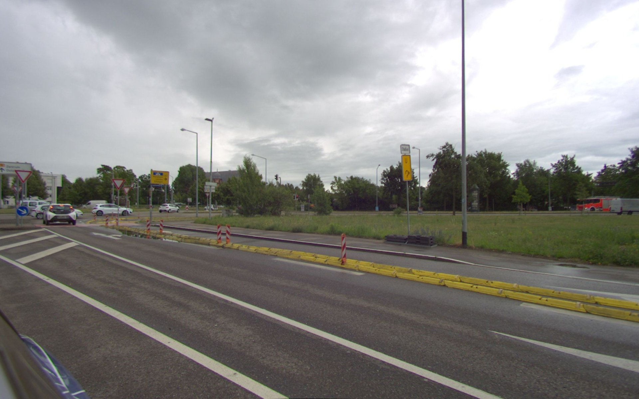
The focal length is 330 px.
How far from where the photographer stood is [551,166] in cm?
7682

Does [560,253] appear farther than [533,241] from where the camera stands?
No

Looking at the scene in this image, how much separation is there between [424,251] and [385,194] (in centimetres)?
6497

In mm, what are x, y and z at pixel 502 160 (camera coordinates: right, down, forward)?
(42797, -8482, 75642)

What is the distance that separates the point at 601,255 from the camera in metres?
8.58

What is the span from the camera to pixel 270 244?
13.0 meters

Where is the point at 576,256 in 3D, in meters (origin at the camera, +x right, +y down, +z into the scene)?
(7.12, 1.53, 9.02)

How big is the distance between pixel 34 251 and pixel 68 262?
330 centimetres

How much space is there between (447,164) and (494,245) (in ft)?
130

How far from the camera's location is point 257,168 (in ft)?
112

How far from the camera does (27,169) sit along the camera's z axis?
888 inches

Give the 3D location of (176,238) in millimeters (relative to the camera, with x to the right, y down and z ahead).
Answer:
(-6046, 1713, 14507)

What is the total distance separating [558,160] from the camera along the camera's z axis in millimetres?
77151

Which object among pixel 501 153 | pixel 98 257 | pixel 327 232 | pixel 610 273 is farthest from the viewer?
pixel 501 153

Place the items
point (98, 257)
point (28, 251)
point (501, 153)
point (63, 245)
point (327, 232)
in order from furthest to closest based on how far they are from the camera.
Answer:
point (501, 153)
point (327, 232)
point (63, 245)
point (28, 251)
point (98, 257)

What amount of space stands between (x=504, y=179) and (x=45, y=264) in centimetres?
7813

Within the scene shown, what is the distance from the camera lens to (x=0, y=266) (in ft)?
25.7

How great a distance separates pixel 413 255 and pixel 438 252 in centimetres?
90

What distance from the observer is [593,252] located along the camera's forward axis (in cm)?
907

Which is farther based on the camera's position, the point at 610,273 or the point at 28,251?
the point at 28,251

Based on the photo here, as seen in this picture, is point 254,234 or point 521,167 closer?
point 254,234

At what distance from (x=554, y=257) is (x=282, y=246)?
841 centimetres

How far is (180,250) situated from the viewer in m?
10.8
